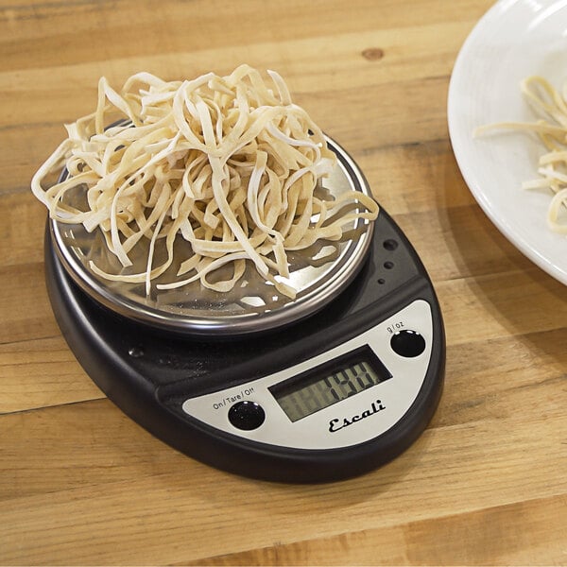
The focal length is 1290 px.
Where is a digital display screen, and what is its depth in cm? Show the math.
Position in the image: (330, 383)
Endpoints: (279, 403), (381, 362)
Size in the image = √((381 - 279)² + (403 - 362)²) = 110 px
True size ≈ 4.6 cm
Depth = focal length × true size / size in the image = 1290 × 4.6 / 110 = 53.9 cm
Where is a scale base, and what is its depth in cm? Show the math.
Position in the image: (246, 358)
Endpoints: (87, 369), (444, 355)
Size in the image = √((444 - 87)² + (369 - 355)²) = 357 px
True size ≈ 14.8 cm
Depth = focal length × true size / size in the image = 1290 × 14.8 / 357 = 53.5 cm
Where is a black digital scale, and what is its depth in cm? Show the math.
Position in the image: (266, 352)
Endpoints: (62, 332), (442, 366)
Size in the image = √((442 - 62)² + (366 - 332)²) = 382 px
True size ≈ 15.7 cm
Depth = focal length × true size / size in the image = 1290 × 15.7 / 382 = 53.0 cm
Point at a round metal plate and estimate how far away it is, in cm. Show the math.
Position in the image: (246, 294)
Endpoints: (84, 291), (365, 257)
Size in the image = √((365 - 84)² + (291 - 257)²) = 283 px
True size ≈ 11.7 cm
Depth = focal length × true size / size in the image = 1290 × 11.7 / 283 = 53.3 cm
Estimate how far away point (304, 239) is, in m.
0.549
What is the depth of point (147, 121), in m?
0.553
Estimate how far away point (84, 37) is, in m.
0.692
